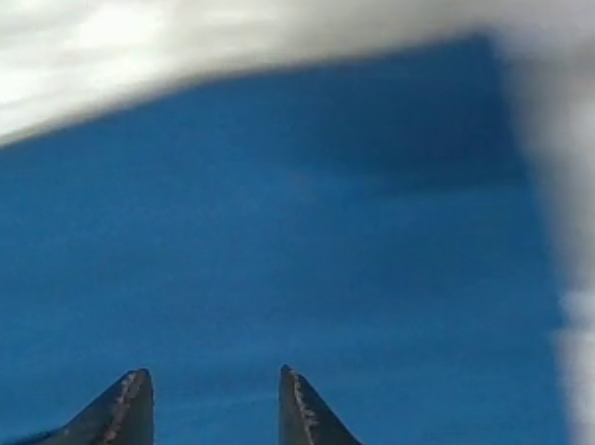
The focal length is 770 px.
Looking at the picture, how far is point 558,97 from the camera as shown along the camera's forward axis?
19.2 centimetres

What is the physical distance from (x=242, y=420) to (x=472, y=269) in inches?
3.28

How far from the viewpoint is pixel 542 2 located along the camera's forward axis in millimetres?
182

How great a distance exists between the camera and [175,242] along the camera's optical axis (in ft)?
0.681

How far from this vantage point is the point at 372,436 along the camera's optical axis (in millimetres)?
238

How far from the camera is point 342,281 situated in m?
0.213

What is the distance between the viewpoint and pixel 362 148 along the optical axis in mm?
197

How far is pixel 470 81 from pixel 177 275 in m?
0.091

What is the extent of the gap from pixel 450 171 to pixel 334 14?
0.049 m

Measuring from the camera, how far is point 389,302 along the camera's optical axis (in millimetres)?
216

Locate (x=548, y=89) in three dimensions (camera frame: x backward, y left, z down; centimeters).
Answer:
(-19.1, -5.9, -3.1)

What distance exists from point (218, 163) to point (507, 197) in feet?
0.244

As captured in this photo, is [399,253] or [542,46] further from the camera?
[399,253]

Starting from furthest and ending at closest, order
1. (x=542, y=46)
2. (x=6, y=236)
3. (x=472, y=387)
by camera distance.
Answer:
(x=472, y=387), (x=6, y=236), (x=542, y=46)

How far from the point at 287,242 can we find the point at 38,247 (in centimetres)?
6.9

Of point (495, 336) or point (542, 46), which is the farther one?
point (495, 336)

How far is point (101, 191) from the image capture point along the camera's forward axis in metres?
0.202

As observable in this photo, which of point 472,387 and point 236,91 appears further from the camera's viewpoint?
point 472,387

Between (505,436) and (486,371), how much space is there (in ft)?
0.087

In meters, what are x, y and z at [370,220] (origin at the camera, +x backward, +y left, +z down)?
(-0.205, -0.019, 0.000)

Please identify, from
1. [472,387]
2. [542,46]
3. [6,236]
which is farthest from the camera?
[472,387]

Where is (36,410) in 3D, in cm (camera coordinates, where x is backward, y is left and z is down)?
(-23.5, 8.3, 6.0)

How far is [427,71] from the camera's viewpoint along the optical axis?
0.620 feet
